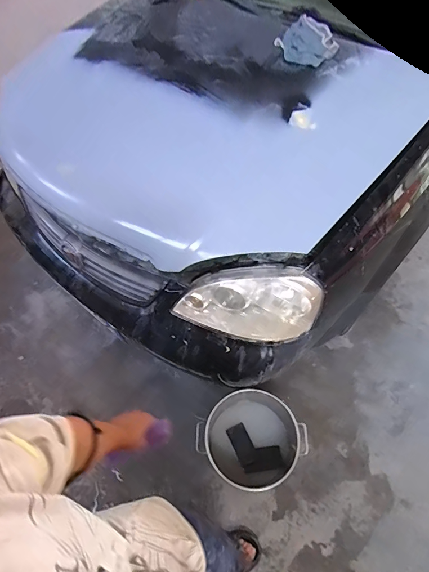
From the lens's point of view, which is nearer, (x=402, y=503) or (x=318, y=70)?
(x=318, y=70)

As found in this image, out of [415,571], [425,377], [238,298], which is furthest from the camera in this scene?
[425,377]

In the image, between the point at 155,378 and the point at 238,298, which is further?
the point at 155,378

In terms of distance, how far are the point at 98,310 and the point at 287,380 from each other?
0.882 m

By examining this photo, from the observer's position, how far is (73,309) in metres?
1.747

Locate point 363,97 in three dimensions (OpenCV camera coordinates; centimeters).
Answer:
(44.2, -55.7, 101.8)

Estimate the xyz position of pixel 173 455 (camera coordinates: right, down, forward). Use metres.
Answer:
(-0.166, 0.682, 1.383)

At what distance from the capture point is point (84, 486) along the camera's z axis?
1.314 m

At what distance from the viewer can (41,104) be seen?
1.109m

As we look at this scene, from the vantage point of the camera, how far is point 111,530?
13.51 inches

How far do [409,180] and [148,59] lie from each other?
0.893 metres

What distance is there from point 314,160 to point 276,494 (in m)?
1.200

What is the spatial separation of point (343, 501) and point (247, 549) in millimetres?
392

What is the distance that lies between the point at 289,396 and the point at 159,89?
127.4cm

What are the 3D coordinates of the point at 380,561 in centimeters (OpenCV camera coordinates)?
(57.5, 95.5, 119.3)

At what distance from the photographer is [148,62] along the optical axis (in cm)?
109.5

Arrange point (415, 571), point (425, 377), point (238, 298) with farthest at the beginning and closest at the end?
point (425, 377), point (415, 571), point (238, 298)

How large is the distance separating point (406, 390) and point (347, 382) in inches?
9.67

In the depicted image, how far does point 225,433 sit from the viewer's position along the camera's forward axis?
128.0 centimetres

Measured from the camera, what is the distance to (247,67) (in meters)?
1.076

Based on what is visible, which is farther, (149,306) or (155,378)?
(155,378)

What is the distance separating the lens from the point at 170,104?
1.215 meters

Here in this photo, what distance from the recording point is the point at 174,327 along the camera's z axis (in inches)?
41.92
